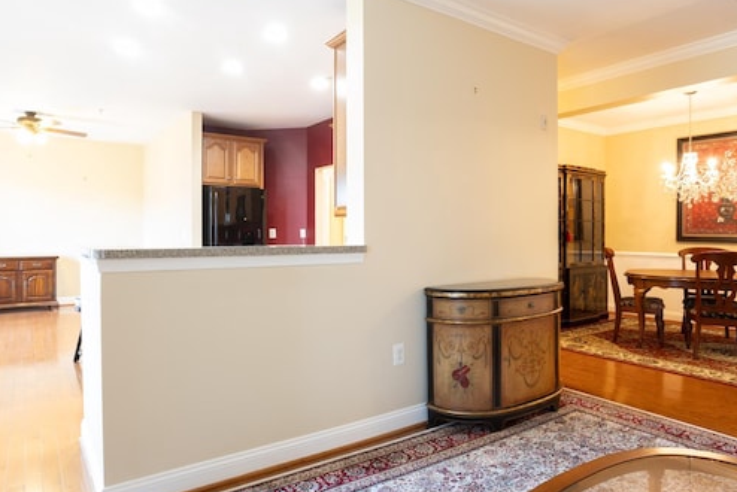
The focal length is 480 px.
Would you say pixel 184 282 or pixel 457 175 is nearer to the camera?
pixel 184 282

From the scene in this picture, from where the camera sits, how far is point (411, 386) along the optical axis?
2.92 metres

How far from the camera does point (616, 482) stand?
5.44ft

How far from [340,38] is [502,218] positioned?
165 centimetres

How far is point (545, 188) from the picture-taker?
3717mm

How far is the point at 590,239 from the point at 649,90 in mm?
2362

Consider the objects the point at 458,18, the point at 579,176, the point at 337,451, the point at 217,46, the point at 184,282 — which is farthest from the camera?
the point at 579,176

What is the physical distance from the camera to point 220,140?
6.12 metres

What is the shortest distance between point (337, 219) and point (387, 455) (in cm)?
383

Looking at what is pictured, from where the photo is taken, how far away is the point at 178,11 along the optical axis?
121 inches

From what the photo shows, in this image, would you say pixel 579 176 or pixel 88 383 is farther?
pixel 579 176

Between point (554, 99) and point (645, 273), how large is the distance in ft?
7.68

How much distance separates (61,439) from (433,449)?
2063 millimetres

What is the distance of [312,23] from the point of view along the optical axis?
11.0ft

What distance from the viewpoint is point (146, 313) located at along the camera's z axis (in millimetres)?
2027

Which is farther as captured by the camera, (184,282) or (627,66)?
(627,66)

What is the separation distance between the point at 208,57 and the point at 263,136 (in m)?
2.92

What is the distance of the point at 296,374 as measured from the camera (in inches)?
96.9

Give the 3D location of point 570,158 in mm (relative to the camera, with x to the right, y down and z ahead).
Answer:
(2690, -1175, 6569)

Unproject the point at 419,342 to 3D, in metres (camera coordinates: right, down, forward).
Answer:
(0.31, 0.58, 2.96)

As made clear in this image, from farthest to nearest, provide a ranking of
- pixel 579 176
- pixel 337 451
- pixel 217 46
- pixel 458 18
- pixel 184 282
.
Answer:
pixel 579 176, pixel 217 46, pixel 458 18, pixel 337 451, pixel 184 282

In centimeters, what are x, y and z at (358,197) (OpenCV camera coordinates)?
(-6, -27, 269)

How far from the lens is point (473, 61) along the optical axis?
125 inches
